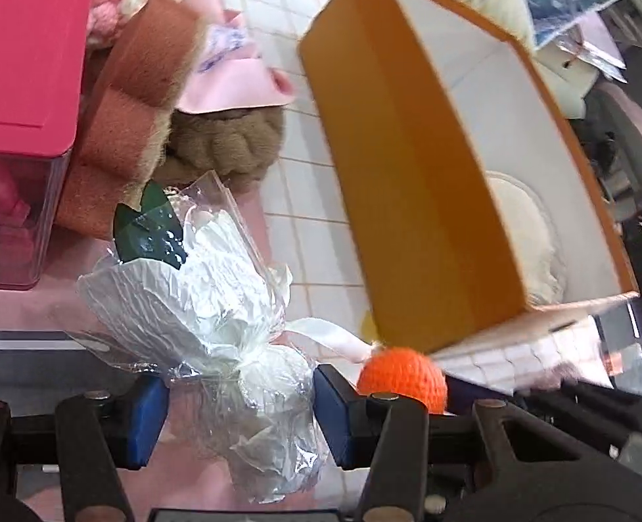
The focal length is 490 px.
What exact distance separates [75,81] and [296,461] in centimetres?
14.2

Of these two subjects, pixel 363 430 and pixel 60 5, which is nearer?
pixel 363 430

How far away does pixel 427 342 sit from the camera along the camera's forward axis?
30.0 centimetres

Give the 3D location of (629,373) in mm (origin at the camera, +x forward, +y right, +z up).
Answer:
(1652, 1260, -440)

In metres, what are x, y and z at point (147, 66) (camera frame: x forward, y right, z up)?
(0.188, -0.072, 0.084)

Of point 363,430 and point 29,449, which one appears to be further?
point 363,430

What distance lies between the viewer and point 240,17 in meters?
0.274

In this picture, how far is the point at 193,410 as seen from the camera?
0.442 ft

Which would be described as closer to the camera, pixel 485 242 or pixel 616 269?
pixel 485 242

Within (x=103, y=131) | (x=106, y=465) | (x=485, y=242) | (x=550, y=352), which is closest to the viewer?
(x=106, y=465)

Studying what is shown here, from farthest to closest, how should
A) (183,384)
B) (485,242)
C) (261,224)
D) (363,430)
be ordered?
(261,224)
(485,242)
(183,384)
(363,430)

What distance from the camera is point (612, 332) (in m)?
1.682

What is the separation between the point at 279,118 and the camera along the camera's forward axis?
0.949 ft

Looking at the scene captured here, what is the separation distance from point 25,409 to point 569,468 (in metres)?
0.217

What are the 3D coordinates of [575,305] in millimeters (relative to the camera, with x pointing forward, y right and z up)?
(279, 162, -27)

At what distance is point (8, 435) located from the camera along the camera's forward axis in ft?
0.248

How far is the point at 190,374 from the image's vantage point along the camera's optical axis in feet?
0.425

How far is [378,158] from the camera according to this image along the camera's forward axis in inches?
13.38

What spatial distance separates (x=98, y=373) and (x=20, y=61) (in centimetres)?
15.1

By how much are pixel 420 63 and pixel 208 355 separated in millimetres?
255

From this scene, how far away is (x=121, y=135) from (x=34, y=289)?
0.095 metres

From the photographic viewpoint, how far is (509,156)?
48.3 cm

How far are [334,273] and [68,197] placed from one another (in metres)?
0.190
